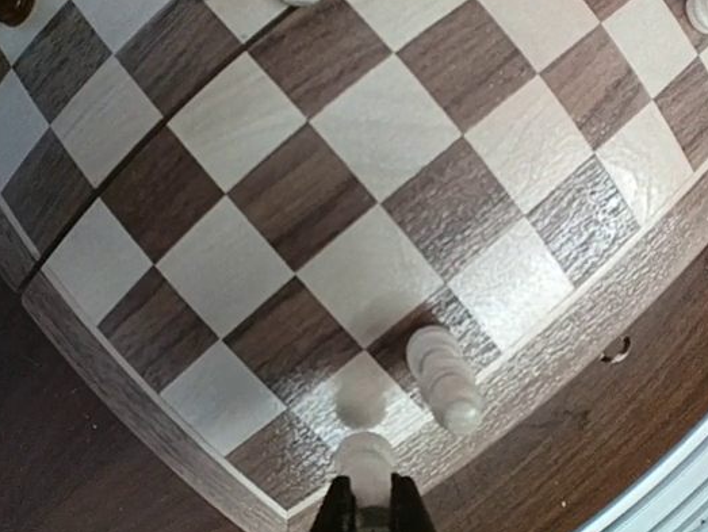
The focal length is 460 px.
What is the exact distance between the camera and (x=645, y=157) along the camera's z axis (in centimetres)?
12.2

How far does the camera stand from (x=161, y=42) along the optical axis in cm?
11.5

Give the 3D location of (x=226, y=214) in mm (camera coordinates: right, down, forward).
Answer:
(-36, -14, 124)

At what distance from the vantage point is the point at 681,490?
175 millimetres

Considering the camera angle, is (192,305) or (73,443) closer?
(192,305)

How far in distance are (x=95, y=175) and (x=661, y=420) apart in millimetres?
243

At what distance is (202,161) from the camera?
0.121 m

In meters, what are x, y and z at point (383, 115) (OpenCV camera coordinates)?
(0.008, -0.041, 0.120)

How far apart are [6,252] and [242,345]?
0.090 m

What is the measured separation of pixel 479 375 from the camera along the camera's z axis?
135mm

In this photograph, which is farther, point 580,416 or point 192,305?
point 580,416

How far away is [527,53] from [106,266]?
0.141 m

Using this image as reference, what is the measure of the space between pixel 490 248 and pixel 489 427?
2.32 inches

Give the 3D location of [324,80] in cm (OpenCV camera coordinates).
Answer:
(-0.8, -5.1, 11.8)

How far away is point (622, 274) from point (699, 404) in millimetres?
106

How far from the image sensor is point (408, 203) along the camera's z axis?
12.5cm

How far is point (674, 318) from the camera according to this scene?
0.519ft

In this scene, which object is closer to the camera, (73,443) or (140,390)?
(140,390)

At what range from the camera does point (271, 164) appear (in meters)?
0.122

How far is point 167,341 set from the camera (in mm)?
131
